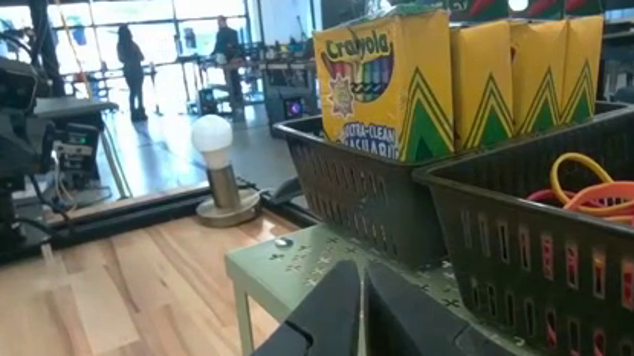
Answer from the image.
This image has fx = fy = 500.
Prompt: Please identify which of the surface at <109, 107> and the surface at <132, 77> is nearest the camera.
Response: surface at <109, 107>

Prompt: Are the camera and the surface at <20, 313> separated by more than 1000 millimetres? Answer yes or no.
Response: no

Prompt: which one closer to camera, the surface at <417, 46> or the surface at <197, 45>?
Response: surface at <417, 46>

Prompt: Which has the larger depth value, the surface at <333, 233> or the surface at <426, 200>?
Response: surface at <333, 233>

